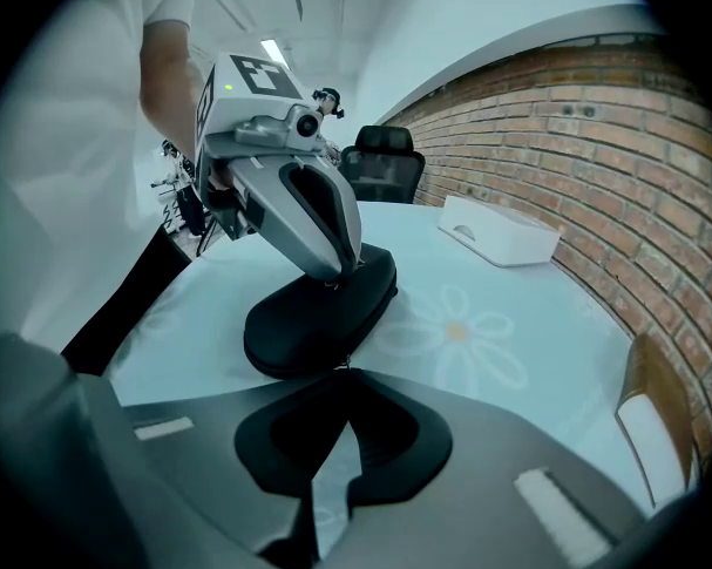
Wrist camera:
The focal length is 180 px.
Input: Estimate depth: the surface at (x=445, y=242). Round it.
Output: Looks like 34 cm.
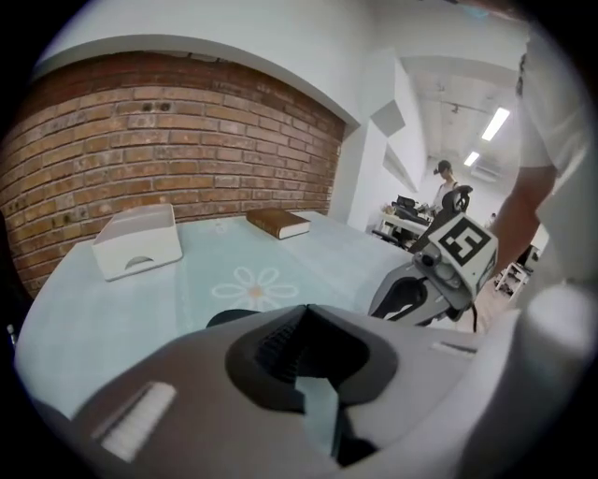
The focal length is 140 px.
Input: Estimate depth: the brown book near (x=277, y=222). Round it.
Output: Looks like 47 cm.
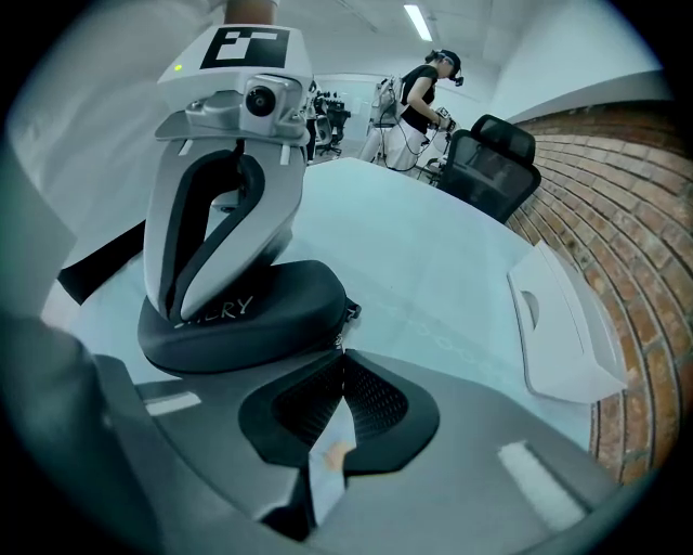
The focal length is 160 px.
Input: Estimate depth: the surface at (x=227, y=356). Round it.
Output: Looks like 7 cm.
